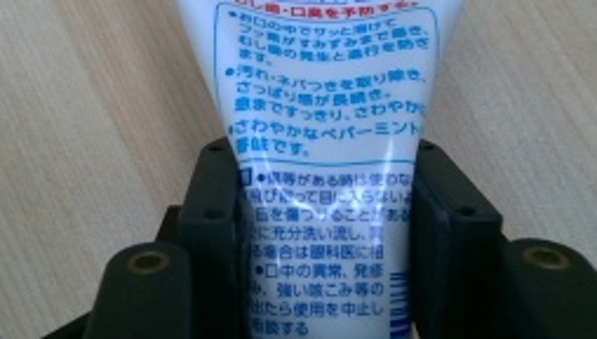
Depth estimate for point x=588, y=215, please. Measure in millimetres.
Around 122 millimetres
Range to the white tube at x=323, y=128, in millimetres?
Around 79 millimetres
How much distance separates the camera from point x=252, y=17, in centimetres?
Around 7.8 centimetres
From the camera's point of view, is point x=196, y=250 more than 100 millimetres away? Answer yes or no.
No
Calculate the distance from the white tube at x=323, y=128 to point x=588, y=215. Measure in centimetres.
Around 7.9 centimetres
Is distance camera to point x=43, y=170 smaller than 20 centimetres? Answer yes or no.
Yes
